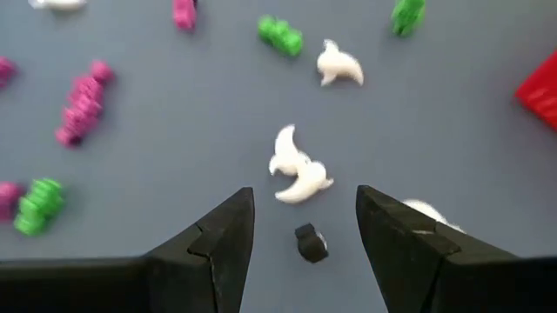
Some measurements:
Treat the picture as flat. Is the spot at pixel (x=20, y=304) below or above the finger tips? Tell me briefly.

In the picture, the spot at pixel (x=20, y=304) is below the finger tips.

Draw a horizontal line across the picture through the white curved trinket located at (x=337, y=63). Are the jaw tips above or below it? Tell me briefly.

The jaw tips appear below the white curved trinket located at (x=337, y=63) in the picture.

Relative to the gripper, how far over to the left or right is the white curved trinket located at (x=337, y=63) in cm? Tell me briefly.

2.7 centimetres to the right, more or less.

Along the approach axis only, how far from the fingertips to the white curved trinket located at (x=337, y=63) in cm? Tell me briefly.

Roughly 9.1 centimetres ahead of the tips.

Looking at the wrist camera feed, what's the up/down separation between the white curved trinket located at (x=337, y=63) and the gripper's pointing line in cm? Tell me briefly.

Just 4.8 centimetres up.

